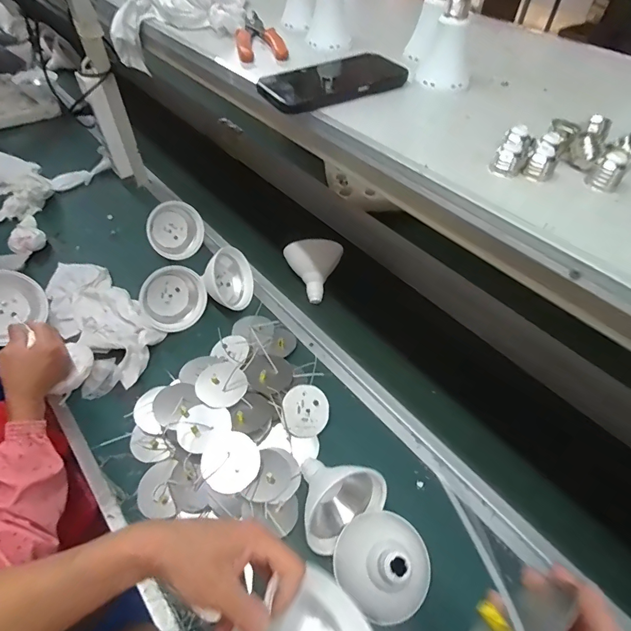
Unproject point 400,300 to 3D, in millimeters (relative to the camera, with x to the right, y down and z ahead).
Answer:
(153, -26, 721)

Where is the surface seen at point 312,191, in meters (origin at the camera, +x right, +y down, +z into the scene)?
(-0.008, -0.302, 0.981)

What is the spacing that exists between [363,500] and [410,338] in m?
0.283

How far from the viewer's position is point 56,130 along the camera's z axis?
1170 millimetres

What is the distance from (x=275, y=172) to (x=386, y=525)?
817 mm

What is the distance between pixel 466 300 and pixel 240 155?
0.681m

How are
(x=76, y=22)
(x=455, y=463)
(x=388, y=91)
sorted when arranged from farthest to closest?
(x=76, y=22)
(x=455, y=463)
(x=388, y=91)

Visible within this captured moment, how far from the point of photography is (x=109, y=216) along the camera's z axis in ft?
3.133

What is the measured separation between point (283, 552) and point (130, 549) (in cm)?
10.4

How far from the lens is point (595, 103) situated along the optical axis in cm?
44.3

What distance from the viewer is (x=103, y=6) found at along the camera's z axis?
0.746 metres

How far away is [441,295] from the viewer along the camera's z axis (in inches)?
28.74

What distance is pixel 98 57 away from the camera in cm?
81.0

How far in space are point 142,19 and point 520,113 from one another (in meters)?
0.576

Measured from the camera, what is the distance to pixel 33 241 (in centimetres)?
83.8

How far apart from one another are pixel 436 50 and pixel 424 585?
0.614 metres

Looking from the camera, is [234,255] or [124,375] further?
[234,255]

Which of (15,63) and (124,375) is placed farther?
(15,63)

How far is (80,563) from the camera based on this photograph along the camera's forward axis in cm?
26.8

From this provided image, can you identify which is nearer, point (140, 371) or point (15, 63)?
point (140, 371)

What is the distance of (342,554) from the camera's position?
1.600ft

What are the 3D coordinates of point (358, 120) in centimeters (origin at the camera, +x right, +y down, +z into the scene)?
(4.5, -20.5, 42.5)

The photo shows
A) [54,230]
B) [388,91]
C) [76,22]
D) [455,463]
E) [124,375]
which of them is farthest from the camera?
[54,230]
